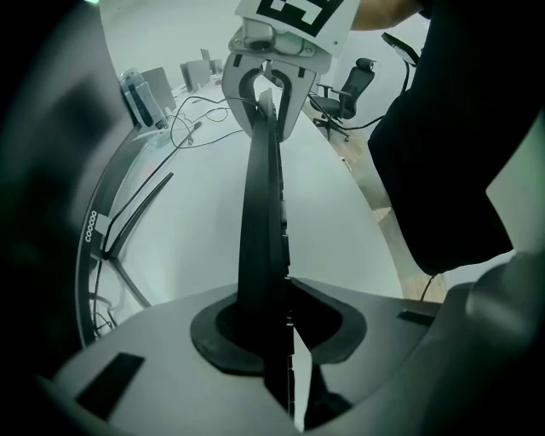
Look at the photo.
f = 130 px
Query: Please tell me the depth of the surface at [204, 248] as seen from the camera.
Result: Close to 18 cm.
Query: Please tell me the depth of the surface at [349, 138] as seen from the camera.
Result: Close to 165 cm.
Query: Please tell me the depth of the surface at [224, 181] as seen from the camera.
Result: Close to 23 cm.
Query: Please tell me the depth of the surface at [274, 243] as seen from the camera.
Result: Close to 8 cm.
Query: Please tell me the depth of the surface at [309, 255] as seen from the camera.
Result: Close to 17 cm.
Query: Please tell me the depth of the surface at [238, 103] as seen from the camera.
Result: Close to 12 cm.
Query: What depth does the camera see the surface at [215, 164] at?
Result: 26 cm.
